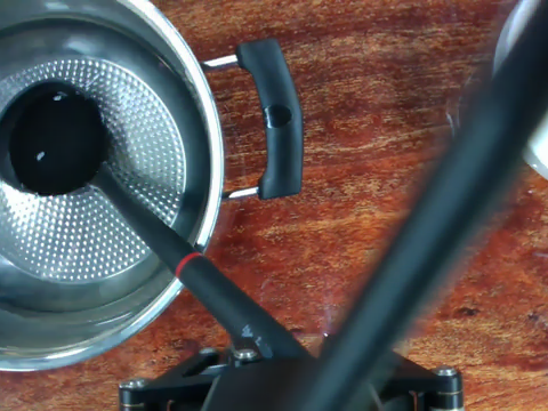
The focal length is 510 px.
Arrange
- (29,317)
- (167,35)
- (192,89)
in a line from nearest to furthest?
(167,35)
(192,89)
(29,317)

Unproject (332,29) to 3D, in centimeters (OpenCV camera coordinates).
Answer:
(5.1, -15.1, 44.4)

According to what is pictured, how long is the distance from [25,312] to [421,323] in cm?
33.1

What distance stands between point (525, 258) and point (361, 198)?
0.15 m

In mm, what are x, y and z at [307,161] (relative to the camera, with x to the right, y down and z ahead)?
(29, -38, 448)

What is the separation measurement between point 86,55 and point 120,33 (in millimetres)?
43

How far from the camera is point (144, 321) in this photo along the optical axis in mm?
358

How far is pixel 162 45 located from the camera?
380 mm

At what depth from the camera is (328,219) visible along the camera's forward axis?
1.469ft

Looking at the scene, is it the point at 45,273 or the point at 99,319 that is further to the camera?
the point at 45,273

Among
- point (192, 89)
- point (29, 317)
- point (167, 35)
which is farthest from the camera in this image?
point (29, 317)

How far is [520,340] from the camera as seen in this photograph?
439 mm

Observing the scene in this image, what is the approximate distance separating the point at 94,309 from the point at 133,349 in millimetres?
61

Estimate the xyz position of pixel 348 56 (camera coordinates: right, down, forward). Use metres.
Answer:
(0.064, -0.128, 0.444)

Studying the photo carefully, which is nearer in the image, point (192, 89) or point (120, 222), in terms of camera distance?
point (192, 89)

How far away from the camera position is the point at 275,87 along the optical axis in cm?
34.0

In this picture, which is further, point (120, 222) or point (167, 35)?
point (120, 222)

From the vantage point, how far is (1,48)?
0.43 metres

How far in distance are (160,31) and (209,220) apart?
0.439ft

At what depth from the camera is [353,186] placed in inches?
17.56

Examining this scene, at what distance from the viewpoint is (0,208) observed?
448 millimetres

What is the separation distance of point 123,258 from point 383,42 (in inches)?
11.32

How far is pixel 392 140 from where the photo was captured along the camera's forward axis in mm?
443
